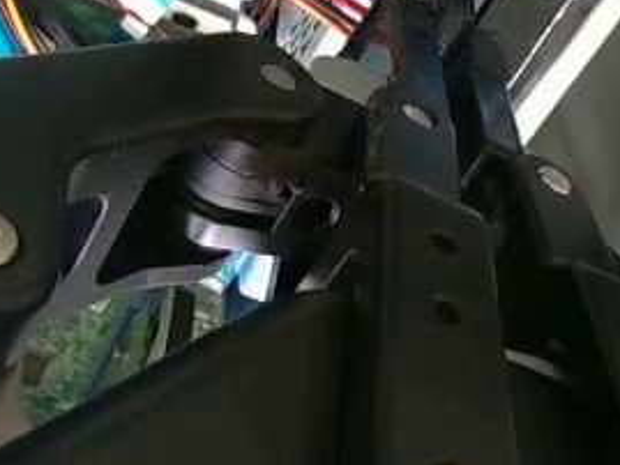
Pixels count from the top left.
[request] Can you tell how far the surface at [312, 222] is from the camera, in inches?
[reply] 4.3 in.
[request] How far away from the viewer does the surface at [462, 146] sit, in inches?
[reply] Roughly 5.2 in.
[request] Given the surface at [291, 116] and the surface at [459, 452], return the one closer to the camera.
[reply] The surface at [459, 452] is the nearer one.
[request] Distance from camera to the surface at [533, 429]: does it exceed 1.7 in?
[reply] yes
[request] What's the camera depth reading for the surface at [392, 229], in inches?
[reply] Close to 3.6 in.
